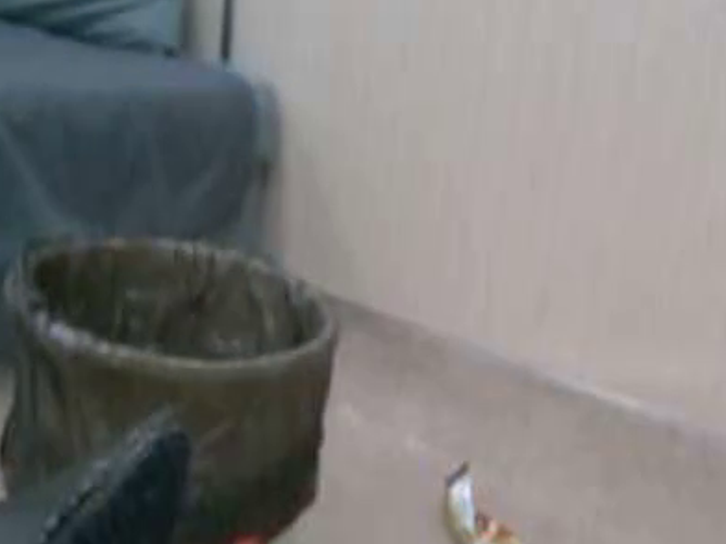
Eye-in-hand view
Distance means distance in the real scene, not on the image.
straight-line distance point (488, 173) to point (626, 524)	0.62 m
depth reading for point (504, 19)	1.60 m
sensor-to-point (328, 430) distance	1.29 m
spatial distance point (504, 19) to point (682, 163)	0.36 m
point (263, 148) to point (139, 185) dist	0.41 m
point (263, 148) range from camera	1.82 m
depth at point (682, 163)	1.50 m
